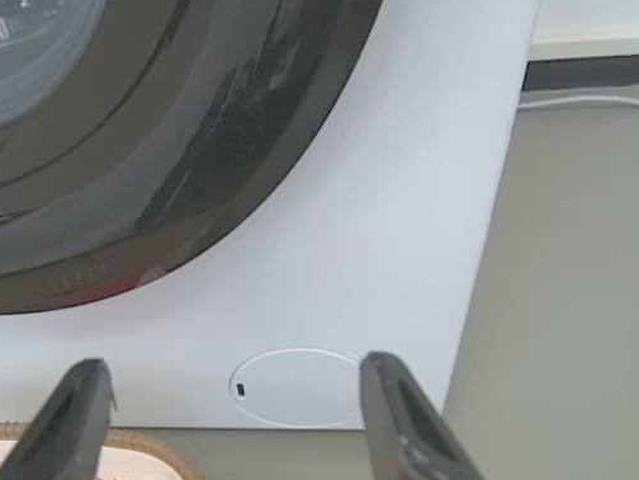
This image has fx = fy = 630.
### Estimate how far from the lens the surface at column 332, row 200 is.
32.8 centimeters from the camera.

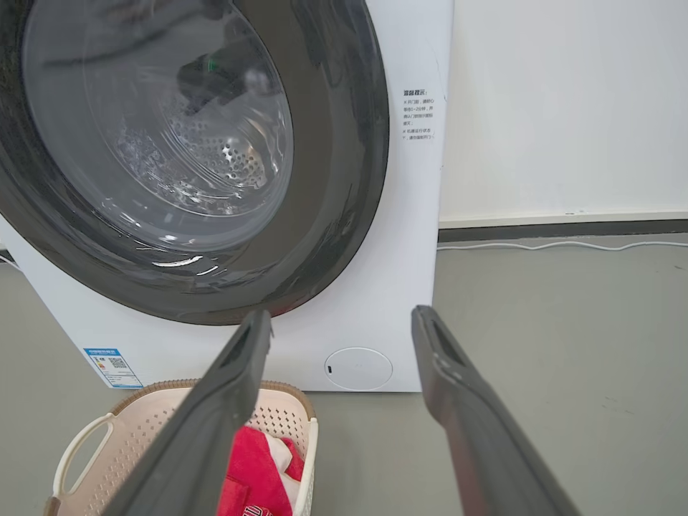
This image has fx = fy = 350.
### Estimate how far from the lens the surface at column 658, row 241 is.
84.7 centimeters from the camera.

